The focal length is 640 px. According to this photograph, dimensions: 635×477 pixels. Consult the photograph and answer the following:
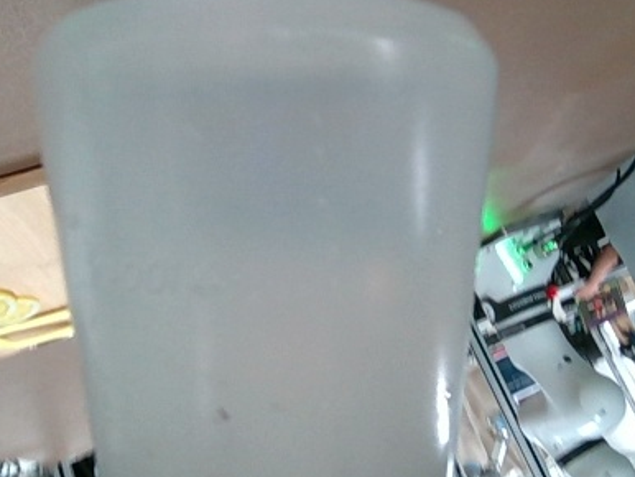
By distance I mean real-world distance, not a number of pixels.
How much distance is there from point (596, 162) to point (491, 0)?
2.045ft

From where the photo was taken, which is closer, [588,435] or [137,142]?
[137,142]

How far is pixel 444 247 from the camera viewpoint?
103 millimetres

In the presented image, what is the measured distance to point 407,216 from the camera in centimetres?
9.8

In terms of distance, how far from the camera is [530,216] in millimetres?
1161

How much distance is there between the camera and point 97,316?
0.327 ft

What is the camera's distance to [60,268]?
1.837 ft

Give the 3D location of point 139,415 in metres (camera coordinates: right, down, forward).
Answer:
(-0.027, 0.027, 0.100)

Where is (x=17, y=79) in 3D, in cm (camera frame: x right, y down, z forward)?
(-16.5, -8.7, 35.3)

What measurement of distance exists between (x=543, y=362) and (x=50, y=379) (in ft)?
2.682

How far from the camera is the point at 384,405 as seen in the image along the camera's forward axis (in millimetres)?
101

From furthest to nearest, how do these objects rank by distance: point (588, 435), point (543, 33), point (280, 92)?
point (588, 435)
point (543, 33)
point (280, 92)

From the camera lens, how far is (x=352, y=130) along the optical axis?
9.1 cm

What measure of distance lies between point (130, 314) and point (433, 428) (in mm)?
53

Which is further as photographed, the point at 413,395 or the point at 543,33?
the point at 543,33

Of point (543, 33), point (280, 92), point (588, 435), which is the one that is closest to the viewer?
point (280, 92)

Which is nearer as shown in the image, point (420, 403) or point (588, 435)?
point (420, 403)

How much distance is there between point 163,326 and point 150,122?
0.030 m

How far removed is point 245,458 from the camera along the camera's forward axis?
0.097 meters

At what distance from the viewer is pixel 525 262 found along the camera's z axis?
1.177 meters

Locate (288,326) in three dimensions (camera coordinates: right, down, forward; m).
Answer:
(-0.004, 0.013, 0.094)

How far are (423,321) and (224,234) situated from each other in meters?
0.035
